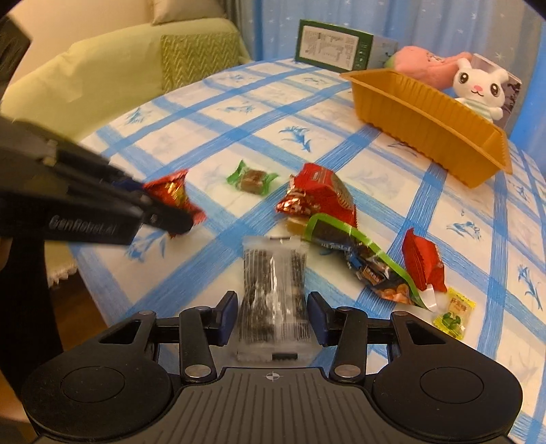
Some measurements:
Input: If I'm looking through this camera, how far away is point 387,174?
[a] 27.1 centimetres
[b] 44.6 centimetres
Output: a
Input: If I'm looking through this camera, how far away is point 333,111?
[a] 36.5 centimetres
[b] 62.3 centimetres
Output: a
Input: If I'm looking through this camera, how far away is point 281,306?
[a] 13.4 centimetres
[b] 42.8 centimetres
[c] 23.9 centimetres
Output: a
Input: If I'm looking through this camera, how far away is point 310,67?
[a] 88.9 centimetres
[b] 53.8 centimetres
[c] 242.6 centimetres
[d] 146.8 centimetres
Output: b
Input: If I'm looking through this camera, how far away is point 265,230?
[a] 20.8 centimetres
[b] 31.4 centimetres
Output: a
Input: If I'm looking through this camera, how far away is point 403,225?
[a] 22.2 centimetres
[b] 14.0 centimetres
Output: a
